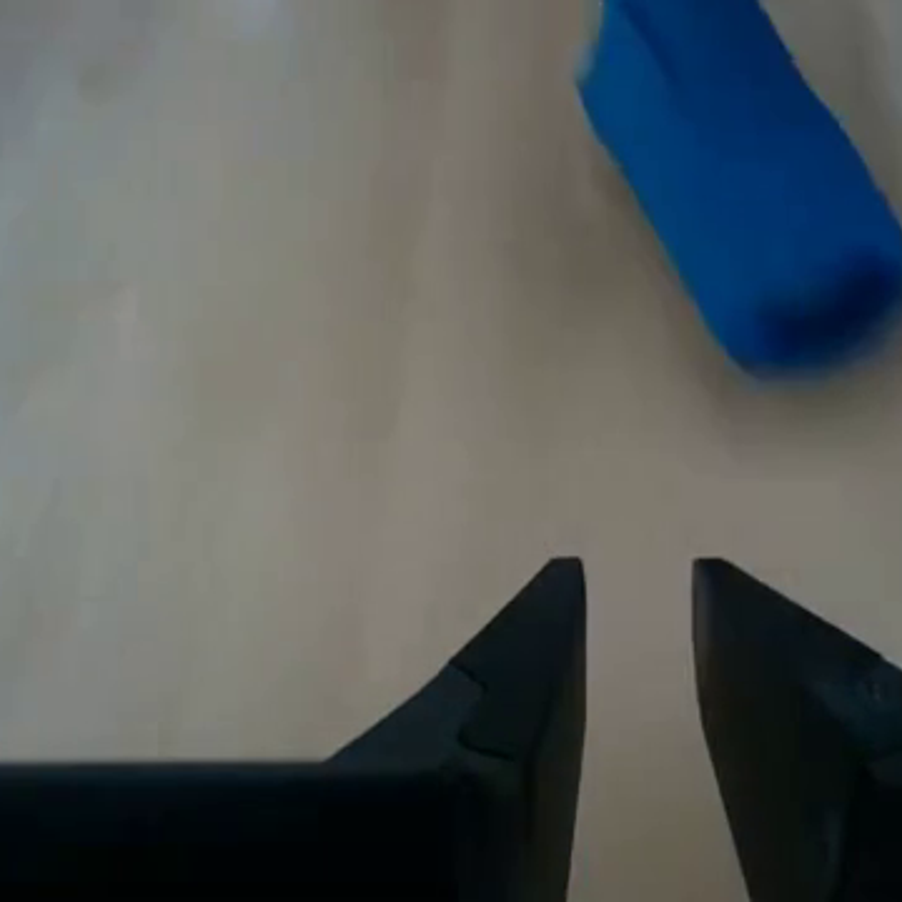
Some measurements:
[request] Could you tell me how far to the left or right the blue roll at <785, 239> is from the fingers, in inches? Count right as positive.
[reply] 1.4
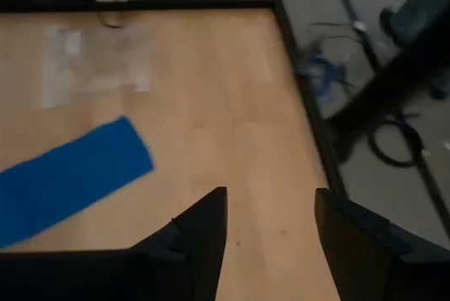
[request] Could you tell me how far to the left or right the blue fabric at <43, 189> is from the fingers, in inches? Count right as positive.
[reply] -11.1
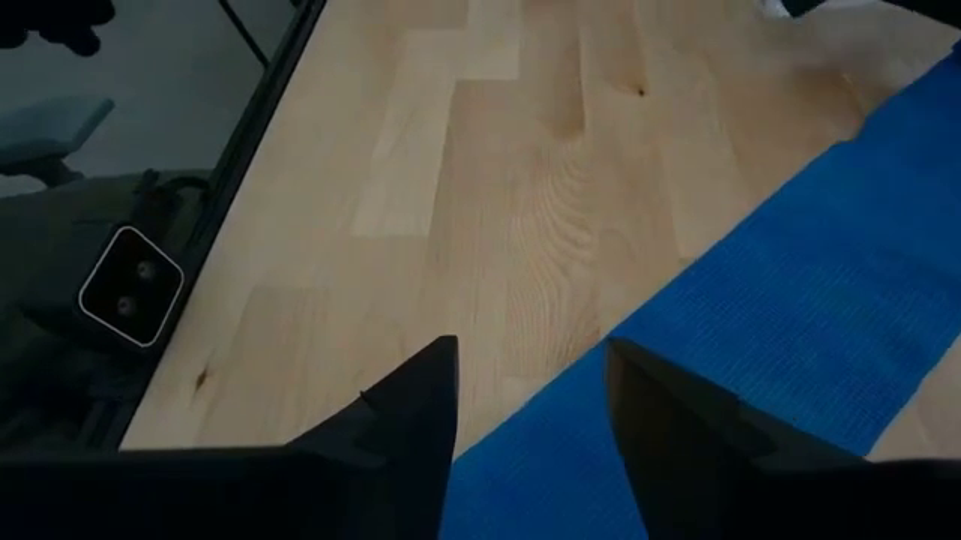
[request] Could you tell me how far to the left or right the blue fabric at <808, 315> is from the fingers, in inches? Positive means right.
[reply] 5.5
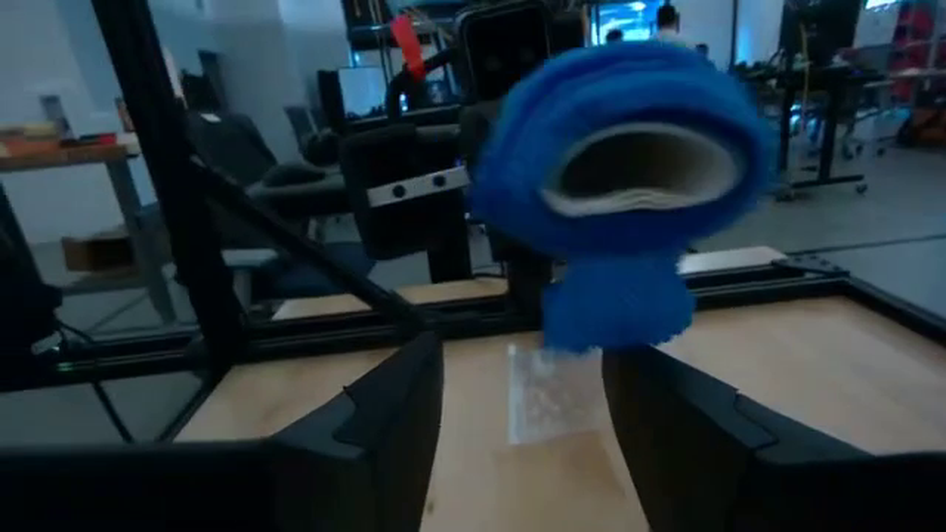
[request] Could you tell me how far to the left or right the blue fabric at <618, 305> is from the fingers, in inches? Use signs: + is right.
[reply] 0.6
